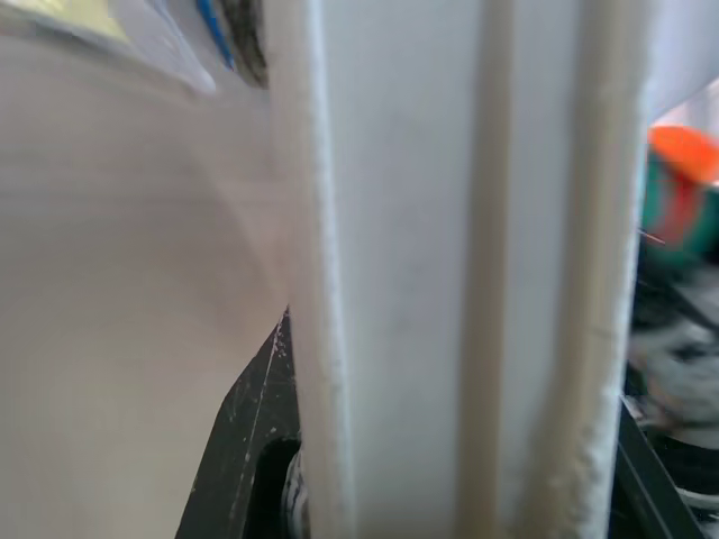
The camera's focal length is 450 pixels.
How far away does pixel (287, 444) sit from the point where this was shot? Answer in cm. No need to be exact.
6cm
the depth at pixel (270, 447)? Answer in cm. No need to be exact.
6cm
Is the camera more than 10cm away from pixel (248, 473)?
no
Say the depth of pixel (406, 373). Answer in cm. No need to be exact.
6cm
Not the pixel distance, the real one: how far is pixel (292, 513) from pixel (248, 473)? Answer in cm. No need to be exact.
1cm
